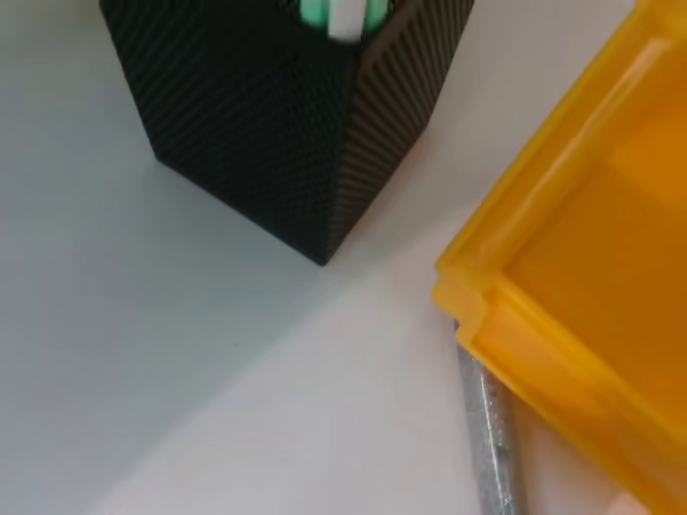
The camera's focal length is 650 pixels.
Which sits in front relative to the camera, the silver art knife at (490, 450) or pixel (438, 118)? The silver art knife at (490, 450)
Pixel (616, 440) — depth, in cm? 16.4 centimeters
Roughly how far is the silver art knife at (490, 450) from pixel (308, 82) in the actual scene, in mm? 127 millimeters
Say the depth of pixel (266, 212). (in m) 0.203 meters
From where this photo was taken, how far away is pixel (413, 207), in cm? 23.0 centimeters
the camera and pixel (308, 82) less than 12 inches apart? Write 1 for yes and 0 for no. 1
